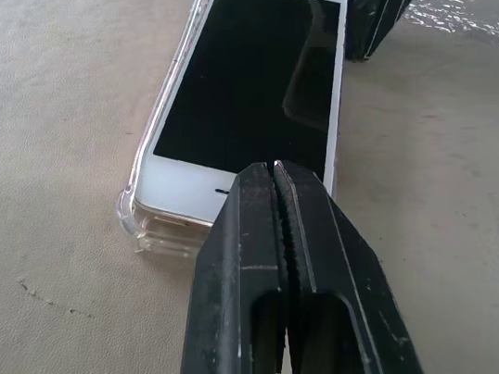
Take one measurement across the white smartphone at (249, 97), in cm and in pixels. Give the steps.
Real size ≈ 5.6 cm
Edge pixels: (174, 82), (337, 116)
Apparent size = sqrt((337 - 174)^2 + (116 - 82)^2) = 167 px
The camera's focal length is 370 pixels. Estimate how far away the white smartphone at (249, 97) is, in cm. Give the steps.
Depth = focal length * real size / apparent size = 370 * 5.6 / 167 = 12.4 cm
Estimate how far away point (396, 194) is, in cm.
12.4
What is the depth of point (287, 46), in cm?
13.9
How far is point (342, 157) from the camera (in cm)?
13.0
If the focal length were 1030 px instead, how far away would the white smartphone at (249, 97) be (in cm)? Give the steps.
Depth = focal length * real size / apparent size = 1030 * 5.6 / 167 = 34.5 cm
